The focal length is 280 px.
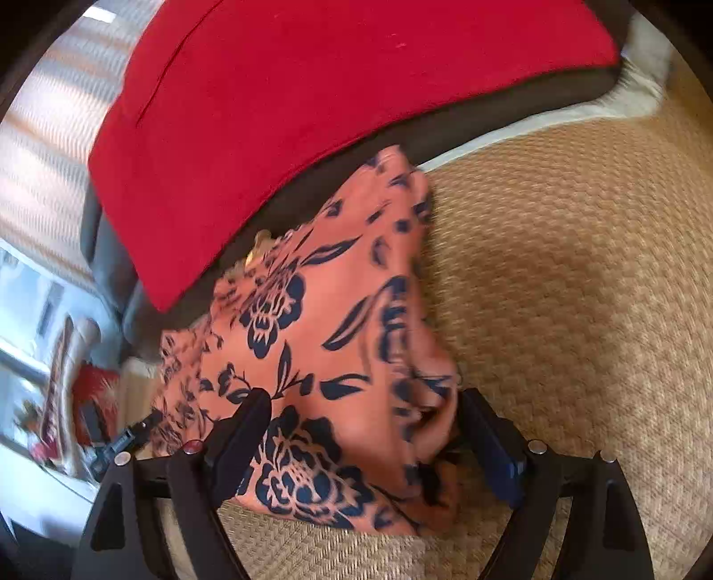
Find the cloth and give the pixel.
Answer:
(339, 379)

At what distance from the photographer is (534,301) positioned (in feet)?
0.411

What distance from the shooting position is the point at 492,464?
0.076 m

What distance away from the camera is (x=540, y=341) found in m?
0.116

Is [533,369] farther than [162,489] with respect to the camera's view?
Yes

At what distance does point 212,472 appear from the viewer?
2.59 inches

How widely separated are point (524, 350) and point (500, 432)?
0.056 metres

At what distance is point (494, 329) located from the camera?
13.4 centimetres

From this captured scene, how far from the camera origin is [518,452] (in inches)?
2.68

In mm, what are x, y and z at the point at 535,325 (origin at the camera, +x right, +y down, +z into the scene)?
(90, 8, 121)

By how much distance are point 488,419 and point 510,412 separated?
35 millimetres

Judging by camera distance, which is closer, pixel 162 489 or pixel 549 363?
pixel 162 489

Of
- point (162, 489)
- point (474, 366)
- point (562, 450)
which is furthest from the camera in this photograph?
point (474, 366)

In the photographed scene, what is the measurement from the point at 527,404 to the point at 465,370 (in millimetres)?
39

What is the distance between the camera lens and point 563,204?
13.1cm

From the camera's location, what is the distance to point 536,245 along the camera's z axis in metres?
0.135

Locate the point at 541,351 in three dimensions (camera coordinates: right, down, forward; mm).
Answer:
(89, 21, 114)

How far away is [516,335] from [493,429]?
6.2 centimetres
